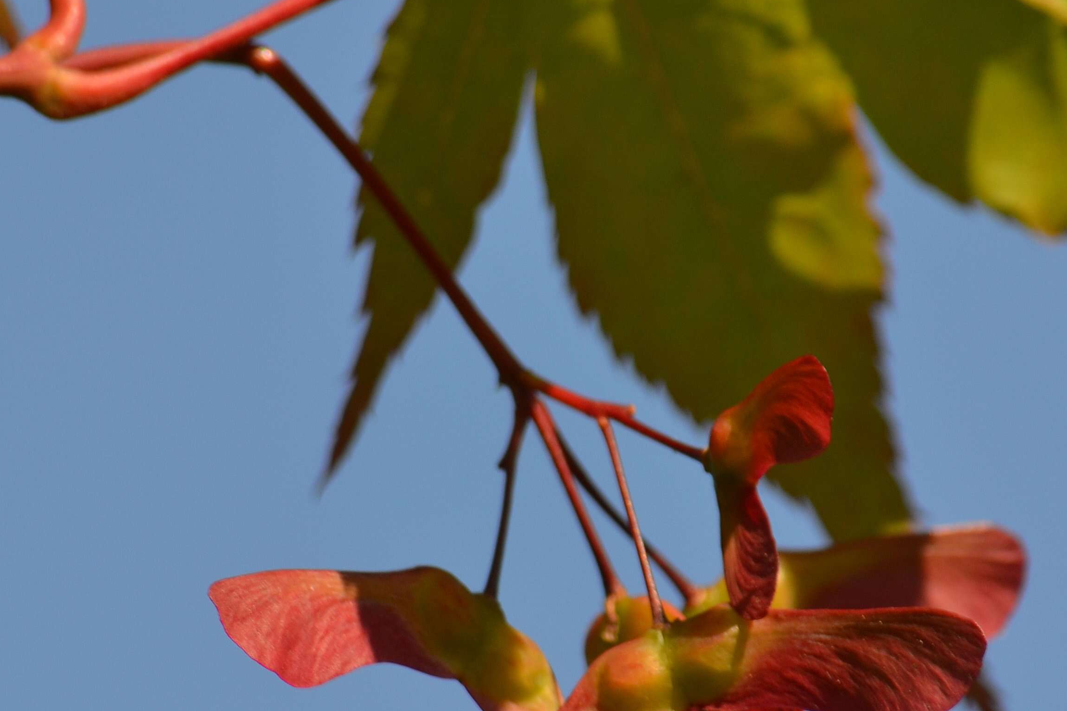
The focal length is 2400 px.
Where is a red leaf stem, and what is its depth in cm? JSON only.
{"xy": [633, 525], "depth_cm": 14.8}
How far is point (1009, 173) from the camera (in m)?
0.162
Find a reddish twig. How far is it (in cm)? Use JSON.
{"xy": [394, 211], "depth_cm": 15.0}
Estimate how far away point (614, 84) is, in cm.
17.2
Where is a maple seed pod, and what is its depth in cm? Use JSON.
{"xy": [753, 458], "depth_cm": 13.6}
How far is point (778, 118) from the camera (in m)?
0.168
